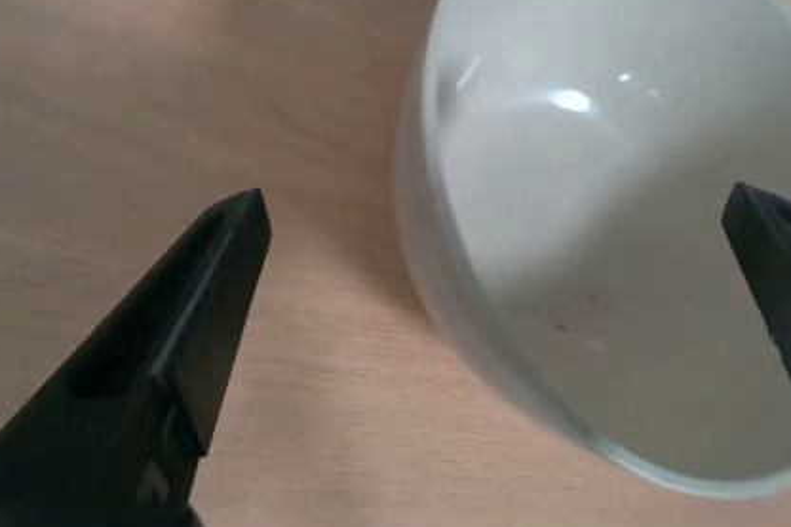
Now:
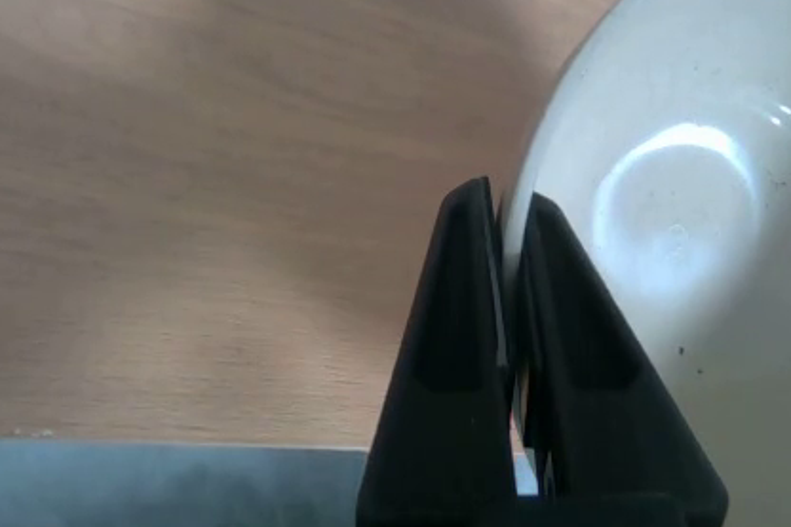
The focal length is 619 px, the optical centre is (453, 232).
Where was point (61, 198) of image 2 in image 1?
[19, 264]
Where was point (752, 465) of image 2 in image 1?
out of view
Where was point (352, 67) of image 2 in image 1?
[361, 108]
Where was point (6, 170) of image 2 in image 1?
out of view
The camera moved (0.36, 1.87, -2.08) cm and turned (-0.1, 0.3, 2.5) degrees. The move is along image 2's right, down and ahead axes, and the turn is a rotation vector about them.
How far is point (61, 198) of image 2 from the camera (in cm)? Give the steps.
Match in image 1: (19, 264)
Lens distortion: small
Corrected for the turn = (19, 264) rotated by (0.1, -0.3, -2.5) degrees = (16, 282)
Disparity in y = 282 - 198 = 84 px
Pixels from centre = 282 - 232 = 50 px
Depth = (focal length * move down - pixels from centre * move ahead) / disparity = (619 * 1.87 - 50 * (-2.08)) / 84 = (1157.53 - (-104)) / 84 = 1261.53 / 84 = 15.0 cm
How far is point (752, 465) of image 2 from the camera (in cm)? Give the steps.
Match in image 1: out of view, so can't triangulate
Estimated depth: about 15.6 cm
